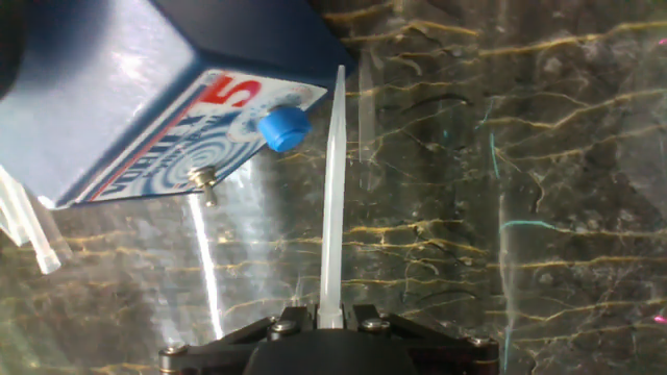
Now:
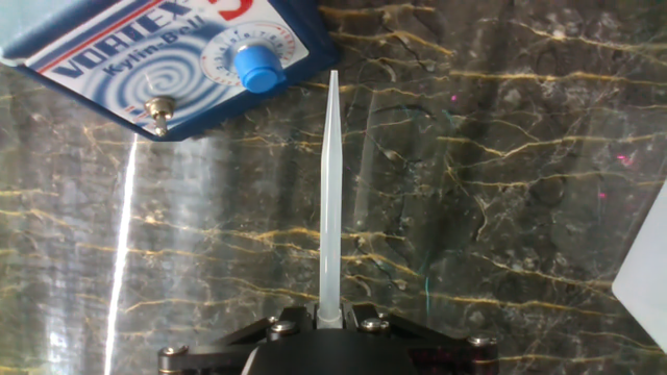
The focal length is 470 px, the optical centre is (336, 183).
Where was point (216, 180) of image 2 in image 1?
[270, 199]
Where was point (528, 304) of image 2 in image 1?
[597, 260]
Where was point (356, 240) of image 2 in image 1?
[415, 229]
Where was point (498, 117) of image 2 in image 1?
[540, 89]
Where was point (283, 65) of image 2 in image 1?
[304, 107]
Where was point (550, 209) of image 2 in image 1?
[609, 171]
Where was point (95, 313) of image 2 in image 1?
[199, 319]
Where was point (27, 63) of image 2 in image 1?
[77, 200]
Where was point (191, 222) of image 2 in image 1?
[258, 237]
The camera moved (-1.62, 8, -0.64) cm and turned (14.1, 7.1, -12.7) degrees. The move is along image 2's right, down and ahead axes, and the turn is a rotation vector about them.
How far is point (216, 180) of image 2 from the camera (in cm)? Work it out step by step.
Match in image 1: (270, 199)
Lens distortion: small
Without the rotation = (270, 199) rotated by (-14.1, -7.1, 12.7) degrees = (190, 296)
Parallax in y = 296 - 180 = 116 px
Pixels from centre = 296 - 183 = 113 px
Depth = (focal length · move down - pixels from centre · move ahead) / parallax = (470 · 8 - 113 · (-0.64)) / 116 = (3760 - (-72.32)) / 116 = 3832.32 / 116 = 33.0 cm
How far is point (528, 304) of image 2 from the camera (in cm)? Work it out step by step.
Match in image 1: (597, 260)
Lens distortion: small
Without the rotation = (597, 260) rotated by (-14.1, -7.1, 12.7) degrees = (508, 430)
Parallax in y = 430 - 304 = 126 px
Pixels from centre = 430 - 183 = 247 px
Depth = (focal length · move down - pixels from centre · move ahead) / parallax = (470 · 8 - 247 · (-0.64)) / 126 = (3760 - (-158.08)) / 126 = 3918.08 / 126 = 31.1 cm
